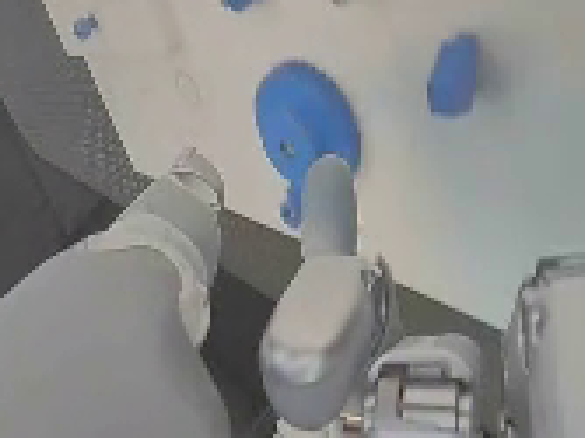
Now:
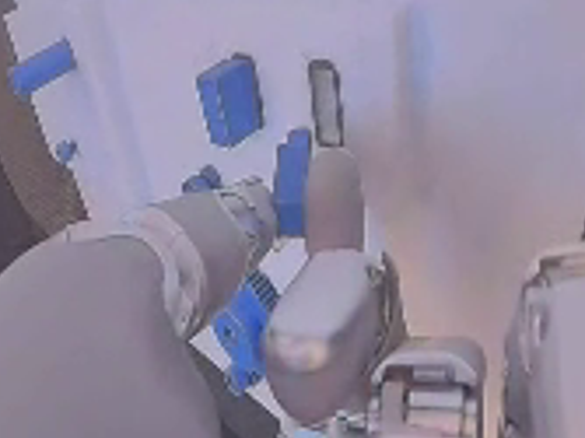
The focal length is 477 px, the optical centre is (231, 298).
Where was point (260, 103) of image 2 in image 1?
out of view
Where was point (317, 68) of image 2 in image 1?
out of view
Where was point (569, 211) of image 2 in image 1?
out of view
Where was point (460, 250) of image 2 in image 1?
out of view
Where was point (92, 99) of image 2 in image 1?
out of view
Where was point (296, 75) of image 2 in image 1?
out of view
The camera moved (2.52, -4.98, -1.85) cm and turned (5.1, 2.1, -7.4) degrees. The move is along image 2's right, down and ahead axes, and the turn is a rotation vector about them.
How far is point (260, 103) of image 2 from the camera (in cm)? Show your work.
Same point in image 1: out of view, so can't triangulate
Depth by eye ≈ 16.0 cm
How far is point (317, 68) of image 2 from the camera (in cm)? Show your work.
Same point in image 1: out of view, so can't triangulate
Depth by eye ≈ 13.2 cm
